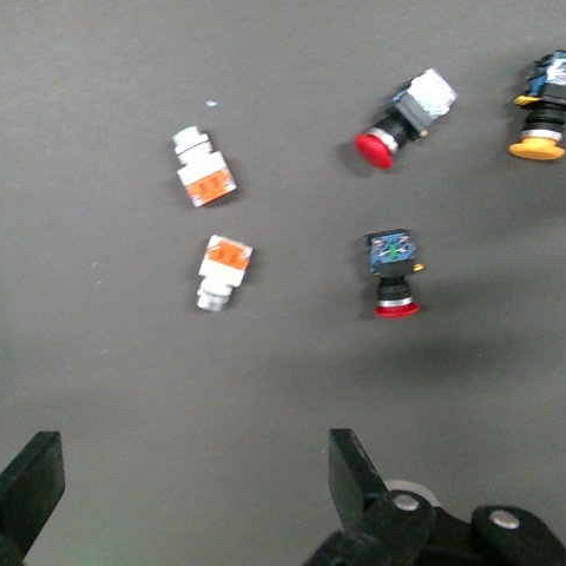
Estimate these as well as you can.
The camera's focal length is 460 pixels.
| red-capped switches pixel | column 393, row 272 |
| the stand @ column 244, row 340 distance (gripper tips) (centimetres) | Not in view |
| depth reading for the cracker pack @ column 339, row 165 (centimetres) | Not in frame |
